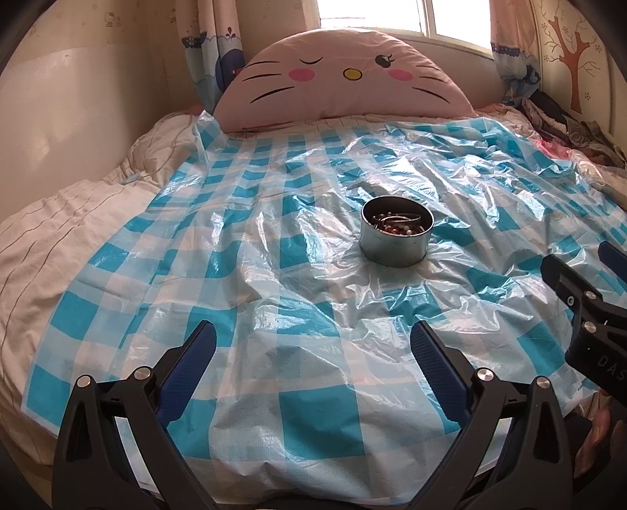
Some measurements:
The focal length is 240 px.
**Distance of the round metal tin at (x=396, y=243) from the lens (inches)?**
approximately 10.6 in

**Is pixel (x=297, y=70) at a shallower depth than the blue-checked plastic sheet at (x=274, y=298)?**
no

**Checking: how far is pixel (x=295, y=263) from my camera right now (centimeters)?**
approximately 29.5 cm

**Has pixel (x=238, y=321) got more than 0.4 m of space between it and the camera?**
no

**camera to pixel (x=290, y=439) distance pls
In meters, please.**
approximately 0.133 m

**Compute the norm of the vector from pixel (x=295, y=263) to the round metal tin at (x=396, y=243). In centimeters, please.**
approximately 12.3 cm

